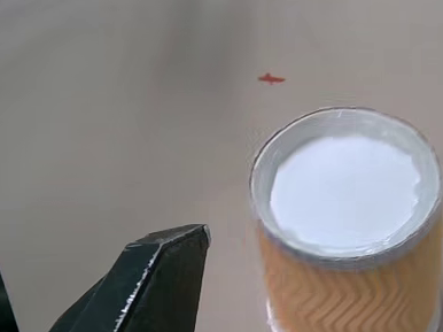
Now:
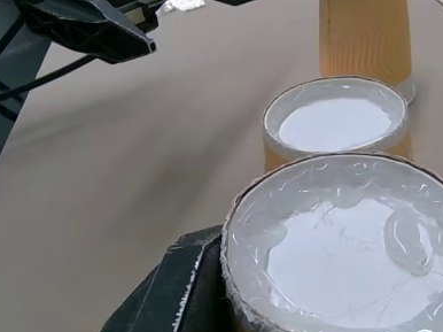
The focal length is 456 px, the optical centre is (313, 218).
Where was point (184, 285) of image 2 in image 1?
on the gripper
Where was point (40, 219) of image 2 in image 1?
[7, 63]
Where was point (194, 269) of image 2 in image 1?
on the gripper
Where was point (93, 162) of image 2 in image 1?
[28, 15]
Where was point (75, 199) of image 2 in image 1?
[31, 43]
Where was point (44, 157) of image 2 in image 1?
out of view
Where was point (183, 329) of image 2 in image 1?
on the gripper
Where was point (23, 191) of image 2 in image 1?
out of view
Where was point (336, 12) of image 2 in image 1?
out of view
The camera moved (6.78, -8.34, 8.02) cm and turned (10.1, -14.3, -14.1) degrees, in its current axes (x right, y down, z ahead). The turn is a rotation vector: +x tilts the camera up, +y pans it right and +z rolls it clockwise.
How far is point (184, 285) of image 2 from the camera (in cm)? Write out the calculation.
Match in image 1: it moves with the camera, so can't triangulate
Depth by eye: about 7.1 cm
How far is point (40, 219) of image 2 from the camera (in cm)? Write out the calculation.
Match in image 1: (7, 63)
Lens distortion: small
Without the rotation = (7, 63) rotated by (-10.1, 14.3, 14.1) degrees = (189, 114)
Shift in x = 189 - 40 = 149 px
Pixels from centre = 189 - 313 = -124 px
Depth = (focal length * move right - pixels from centre * move ahead) / shift = (456 * 6.78 - (-124) * 8.02) / 149 = (3091.68 - (-994.48)) / 149 = 4086.16 / 149 = 27.4 cm
